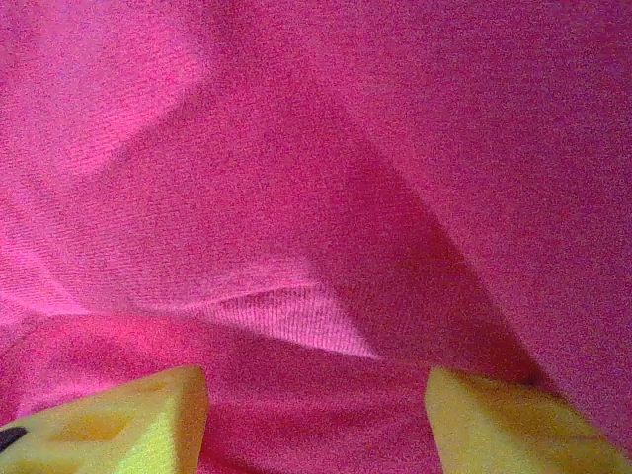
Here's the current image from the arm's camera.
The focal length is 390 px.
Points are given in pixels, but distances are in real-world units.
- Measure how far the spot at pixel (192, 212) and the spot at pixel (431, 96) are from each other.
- I get 2.3 inches.
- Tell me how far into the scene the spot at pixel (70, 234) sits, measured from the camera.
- Close to 4.1 inches.
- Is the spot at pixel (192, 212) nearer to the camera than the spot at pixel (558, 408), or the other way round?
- The spot at pixel (558, 408) is nearer the lens.
